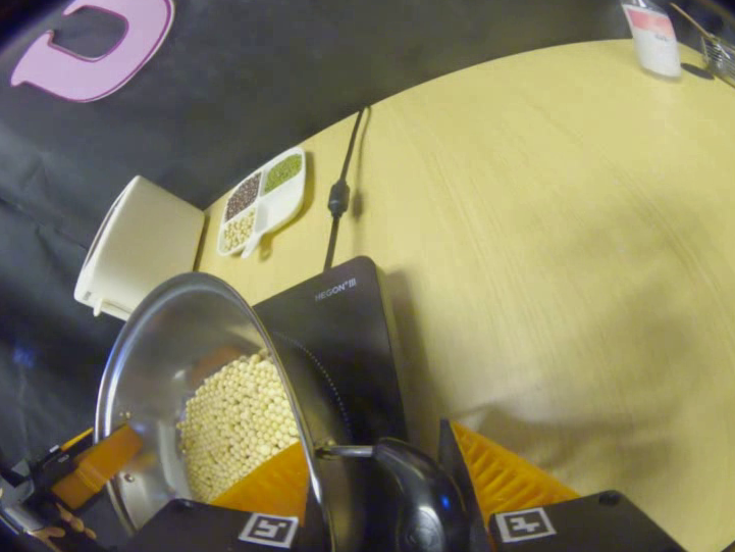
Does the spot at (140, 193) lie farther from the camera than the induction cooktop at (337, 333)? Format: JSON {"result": true}
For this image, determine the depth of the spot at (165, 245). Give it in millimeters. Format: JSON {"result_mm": 425}
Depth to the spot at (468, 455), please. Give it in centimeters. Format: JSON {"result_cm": 10.0}
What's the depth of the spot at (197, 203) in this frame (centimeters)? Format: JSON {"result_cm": 51.5}
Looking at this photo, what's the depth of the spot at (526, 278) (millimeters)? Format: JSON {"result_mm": 211}
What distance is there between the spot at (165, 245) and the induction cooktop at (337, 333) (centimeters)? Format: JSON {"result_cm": 37.2}
